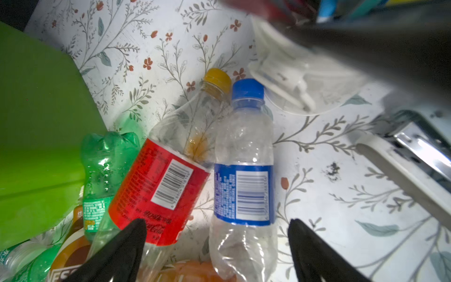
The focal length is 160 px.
Q: To bring the green bottle near <104, 166> to the middle of the view, should the image content be dragged right or left?
A: Right.
Q: Which edge of the image, left or right, is the red-label bottle near <161, 186> closer to than the gripper is?
A: Left.
